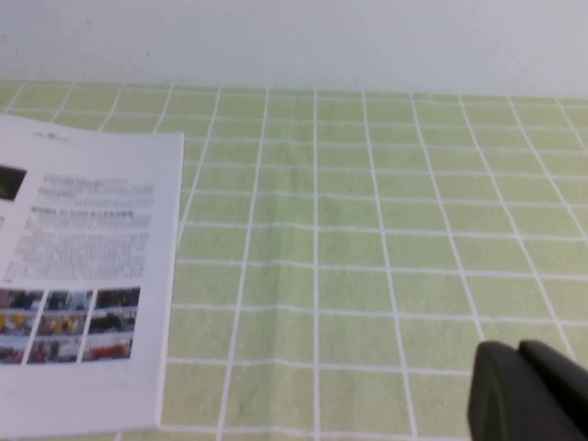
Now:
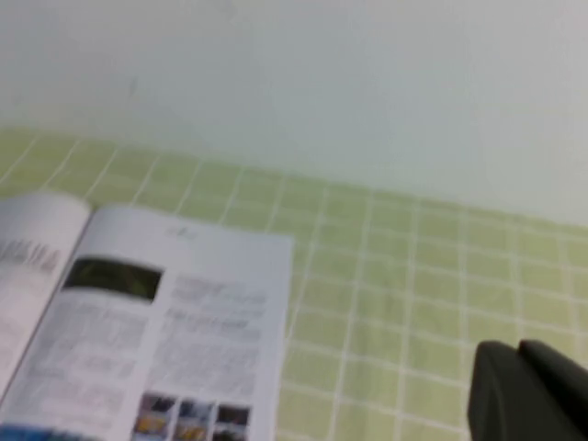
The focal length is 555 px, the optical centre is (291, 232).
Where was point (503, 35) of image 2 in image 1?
out of view
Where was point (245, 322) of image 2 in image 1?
[130, 211]
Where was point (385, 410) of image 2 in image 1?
[301, 265]
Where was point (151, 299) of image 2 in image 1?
[10, 198]
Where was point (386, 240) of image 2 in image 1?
[287, 127]
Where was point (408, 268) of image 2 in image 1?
[314, 147]
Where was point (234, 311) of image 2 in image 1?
[116, 203]
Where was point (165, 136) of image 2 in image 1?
[27, 60]
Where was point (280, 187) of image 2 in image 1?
[166, 98]
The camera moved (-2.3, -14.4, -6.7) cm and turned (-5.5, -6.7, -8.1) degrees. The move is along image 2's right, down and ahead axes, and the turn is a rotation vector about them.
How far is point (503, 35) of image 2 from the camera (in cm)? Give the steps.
Same point in image 1: out of view, so can't triangulate
Depth by eye ≈ 45.0 cm
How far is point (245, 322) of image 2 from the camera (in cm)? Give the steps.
Same point in image 1: (130, 211)
Lens distortion: small
Without the rotation = (130, 211) rotated by (5.5, 6.7, 8.1) degrees = (205, 141)
Shift in y = 141 - 322 = -181 px
Pixels from centre = 141 - 232 = -91 px
Depth = (focal length * move down - pixels from centre * move ahead) / shift = (555 * (-14.4) - (-91) * (-6.7)) / (-181) = (-7992 - 609.7) / (-181) = -8601.7 / (-181) = 47.5 cm
